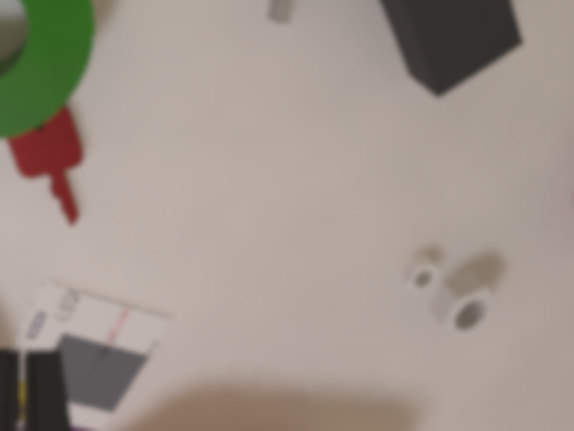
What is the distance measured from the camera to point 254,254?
0.807 feet

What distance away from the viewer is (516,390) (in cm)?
35.6

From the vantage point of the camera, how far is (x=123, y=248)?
0.746 feet

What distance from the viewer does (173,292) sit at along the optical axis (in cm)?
24.5

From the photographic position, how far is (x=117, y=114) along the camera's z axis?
200 millimetres

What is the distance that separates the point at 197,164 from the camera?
0.718 ft

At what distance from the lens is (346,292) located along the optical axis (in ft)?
0.890
